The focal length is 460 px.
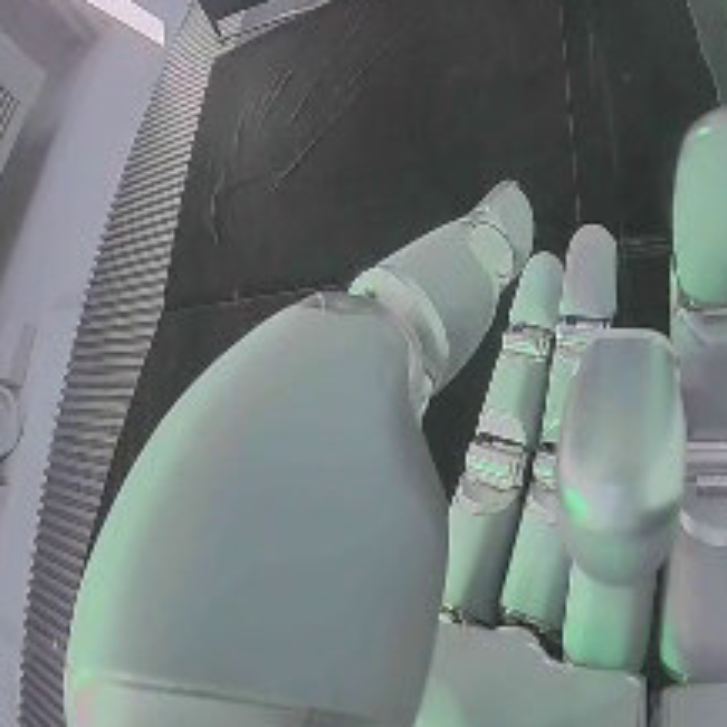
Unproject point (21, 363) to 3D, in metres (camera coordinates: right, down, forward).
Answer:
(-1.374, 0.002, 1.556)

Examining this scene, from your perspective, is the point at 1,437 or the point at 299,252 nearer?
the point at 299,252

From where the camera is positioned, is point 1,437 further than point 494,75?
Yes

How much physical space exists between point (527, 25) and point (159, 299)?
3.722ft

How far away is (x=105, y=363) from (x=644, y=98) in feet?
5.024

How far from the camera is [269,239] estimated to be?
3.552 feet

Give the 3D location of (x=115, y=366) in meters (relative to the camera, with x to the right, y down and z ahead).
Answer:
(-0.748, 0.009, 1.271)

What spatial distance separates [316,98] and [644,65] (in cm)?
82.2

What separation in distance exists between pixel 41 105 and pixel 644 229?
8.818 ft

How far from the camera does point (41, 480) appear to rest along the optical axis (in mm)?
1366

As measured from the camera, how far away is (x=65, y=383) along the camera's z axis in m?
1.393

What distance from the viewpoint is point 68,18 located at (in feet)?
6.666

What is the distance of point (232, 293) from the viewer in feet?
3.568

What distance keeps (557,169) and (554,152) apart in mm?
36

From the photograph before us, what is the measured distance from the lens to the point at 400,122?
1004 mm

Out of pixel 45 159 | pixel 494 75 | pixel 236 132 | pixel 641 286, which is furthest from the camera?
pixel 45 159

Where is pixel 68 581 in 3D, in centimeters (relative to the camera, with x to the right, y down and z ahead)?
(-91.8, 53.2, 119.6)

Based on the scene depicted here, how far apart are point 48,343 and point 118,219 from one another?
0.471m

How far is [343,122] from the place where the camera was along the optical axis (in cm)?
108.8

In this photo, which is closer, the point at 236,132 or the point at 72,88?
the point at 236,132

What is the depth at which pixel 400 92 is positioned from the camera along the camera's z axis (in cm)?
103.4

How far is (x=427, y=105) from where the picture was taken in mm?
982

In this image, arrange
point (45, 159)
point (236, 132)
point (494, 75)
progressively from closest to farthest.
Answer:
point (494, 75), point (236, 132), point (45, 159)
